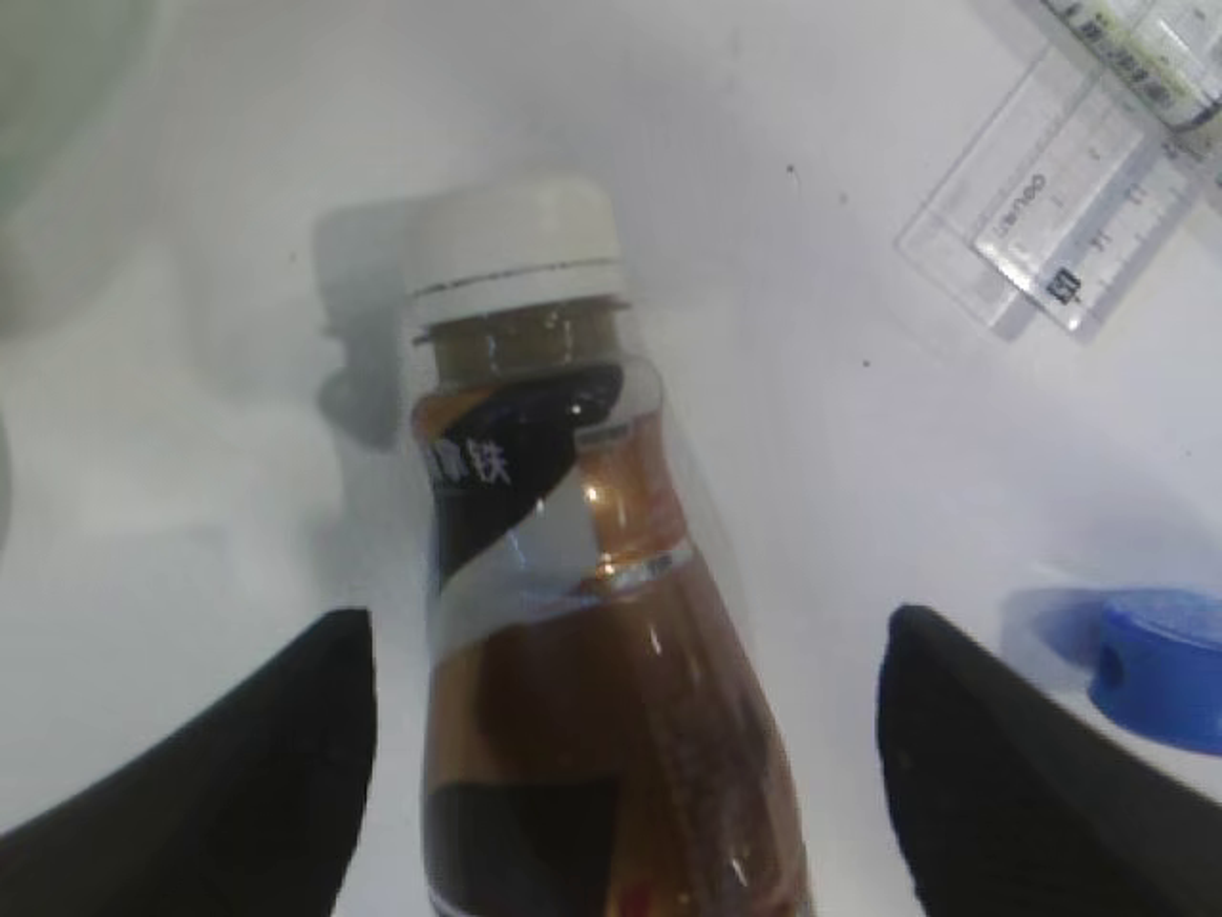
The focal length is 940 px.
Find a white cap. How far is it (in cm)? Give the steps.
Pixel: (531, 239)
Endpoints: (407, 264), (616, 230)
Size in pixels = √((616 − 407)² + (264 − 230)²) = 212 px
True size ≈ 3.0 cm
Distance from the camera = focal length × true size / size in pixels = 940 × 3.0 / 212 = 13.3 cm
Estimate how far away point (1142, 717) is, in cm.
16.3
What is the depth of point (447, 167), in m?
0.163
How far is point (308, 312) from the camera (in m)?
0.163
